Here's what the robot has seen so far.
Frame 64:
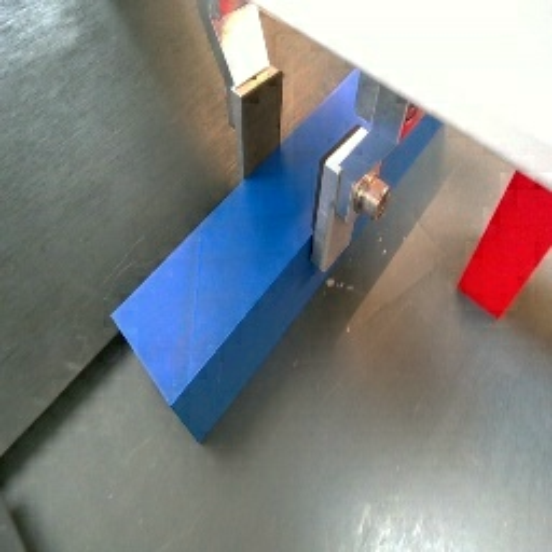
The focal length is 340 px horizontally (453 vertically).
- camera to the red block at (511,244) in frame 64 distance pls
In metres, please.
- 0.128 m
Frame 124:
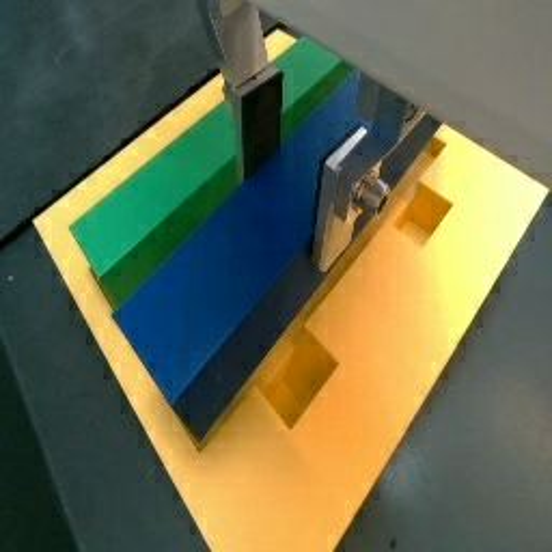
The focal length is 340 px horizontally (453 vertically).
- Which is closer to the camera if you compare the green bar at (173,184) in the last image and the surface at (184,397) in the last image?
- the surface at (184,397) in the last image
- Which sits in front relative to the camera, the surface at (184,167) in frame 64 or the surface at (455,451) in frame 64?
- the surface at (455,451) in frame 64
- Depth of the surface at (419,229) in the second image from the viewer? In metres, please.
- 0.218 m
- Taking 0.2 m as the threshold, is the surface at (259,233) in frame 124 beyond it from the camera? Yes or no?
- no
